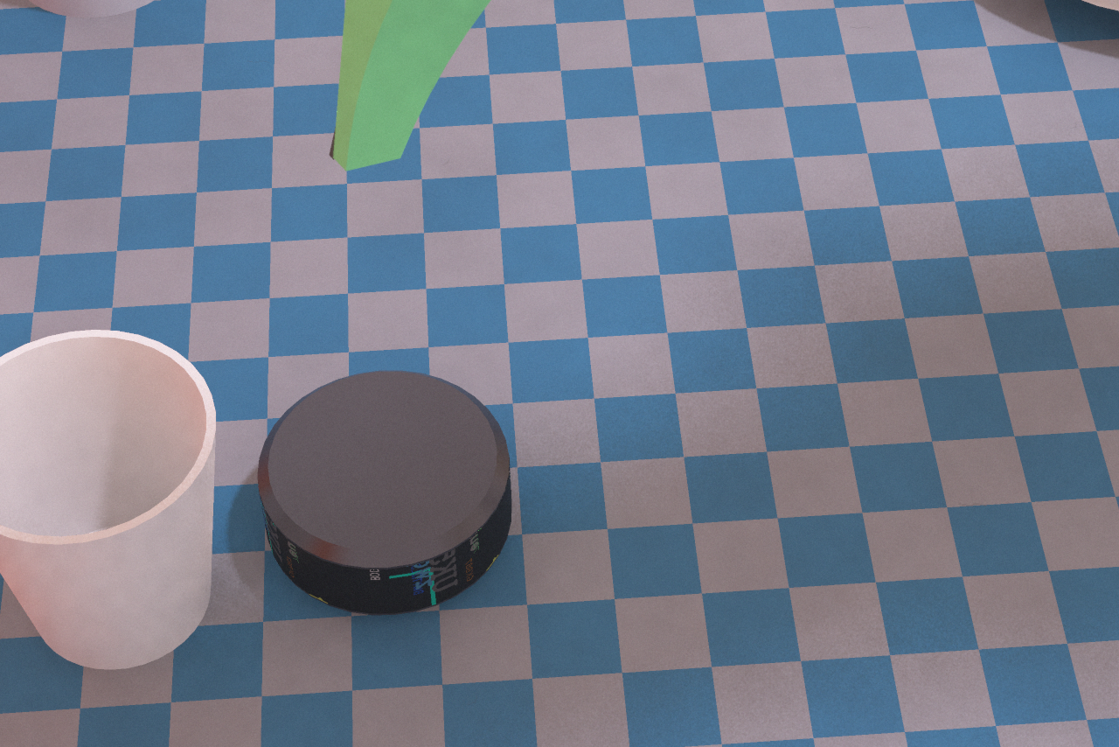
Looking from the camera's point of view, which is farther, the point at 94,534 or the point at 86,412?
the point at 86,412

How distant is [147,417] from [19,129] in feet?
0.729

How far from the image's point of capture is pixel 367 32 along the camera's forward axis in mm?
401

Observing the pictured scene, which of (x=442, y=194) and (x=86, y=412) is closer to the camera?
(x=86, y=412)

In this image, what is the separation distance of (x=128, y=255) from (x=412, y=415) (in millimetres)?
164

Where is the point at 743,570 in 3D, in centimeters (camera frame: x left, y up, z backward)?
(-6.3, -6.7, -78.2)

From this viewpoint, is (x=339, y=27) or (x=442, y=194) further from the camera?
(x=339, y=27)

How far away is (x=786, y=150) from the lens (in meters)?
0.916

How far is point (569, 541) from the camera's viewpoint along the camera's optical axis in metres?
0.791

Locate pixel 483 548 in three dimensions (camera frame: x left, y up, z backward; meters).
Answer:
(0.025, -0.059, -0.767)

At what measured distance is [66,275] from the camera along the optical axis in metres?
0.877

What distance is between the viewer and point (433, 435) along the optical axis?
777 mm

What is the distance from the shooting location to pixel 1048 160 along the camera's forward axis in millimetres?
910

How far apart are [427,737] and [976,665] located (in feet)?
0.597

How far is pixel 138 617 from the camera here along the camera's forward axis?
734mm

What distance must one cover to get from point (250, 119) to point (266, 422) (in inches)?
6.34

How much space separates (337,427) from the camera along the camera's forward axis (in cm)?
78.0

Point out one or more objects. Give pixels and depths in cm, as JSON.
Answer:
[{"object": "can", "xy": [385, 492], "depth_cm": 76.2}]
